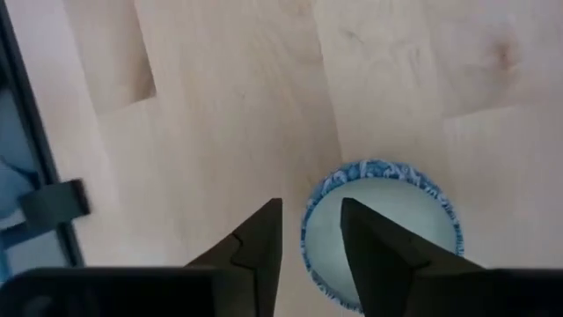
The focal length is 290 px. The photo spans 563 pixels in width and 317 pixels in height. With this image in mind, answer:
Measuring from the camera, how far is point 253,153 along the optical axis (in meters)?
0.152

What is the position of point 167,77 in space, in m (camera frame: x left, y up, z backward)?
(0.064, 0.047, -0.159)

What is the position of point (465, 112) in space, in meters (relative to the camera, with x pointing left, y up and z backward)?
(-0.080, 0.021, -0.124)

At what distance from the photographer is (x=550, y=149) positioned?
4.65 inches

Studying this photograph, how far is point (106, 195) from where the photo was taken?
7.19 inches

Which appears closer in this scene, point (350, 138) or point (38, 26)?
point (350, 138)

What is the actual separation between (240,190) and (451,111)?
0.110 meters

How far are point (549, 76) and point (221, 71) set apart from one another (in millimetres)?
146

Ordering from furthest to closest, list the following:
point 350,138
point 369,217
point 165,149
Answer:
point 165,149, point 350,138, point 369,217

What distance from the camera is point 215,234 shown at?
0.165 metres

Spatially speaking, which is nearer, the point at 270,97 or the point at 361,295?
the point at 361,295

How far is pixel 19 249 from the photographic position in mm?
207

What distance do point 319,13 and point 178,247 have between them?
0.500ft

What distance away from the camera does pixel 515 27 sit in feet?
0.378

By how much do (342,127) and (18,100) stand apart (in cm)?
20.9

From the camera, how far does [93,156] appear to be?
18.1 centimetres

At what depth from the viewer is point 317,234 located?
0.121 meters

